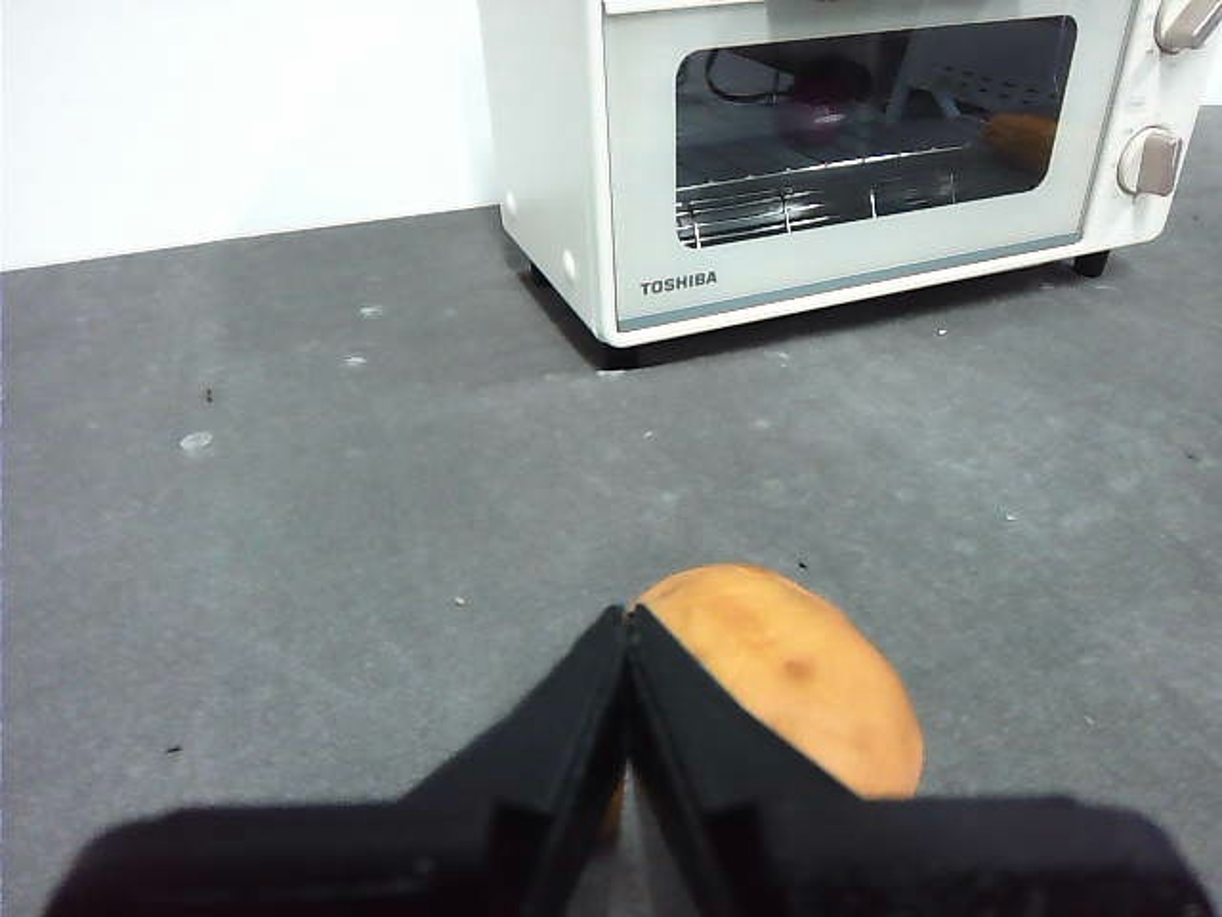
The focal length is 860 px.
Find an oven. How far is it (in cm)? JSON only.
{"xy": [556, 155], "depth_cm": 43.3}
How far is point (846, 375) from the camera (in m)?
0.45
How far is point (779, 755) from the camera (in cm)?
8.6
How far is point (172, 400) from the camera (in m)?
0.46
